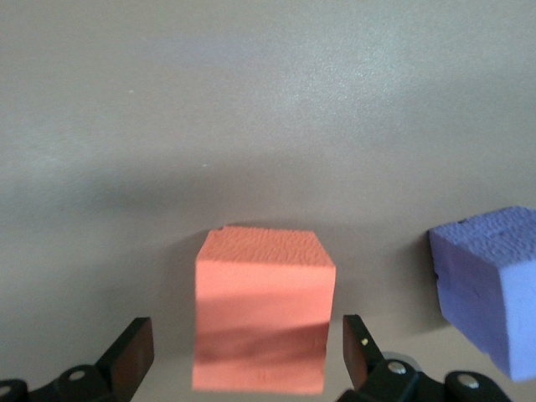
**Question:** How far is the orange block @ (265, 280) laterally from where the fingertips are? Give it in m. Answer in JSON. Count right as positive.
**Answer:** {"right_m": 0.009}

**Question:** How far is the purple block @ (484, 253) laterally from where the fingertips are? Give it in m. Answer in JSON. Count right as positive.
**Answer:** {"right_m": 0.119}

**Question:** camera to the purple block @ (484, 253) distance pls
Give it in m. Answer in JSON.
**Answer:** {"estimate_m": 0.163}

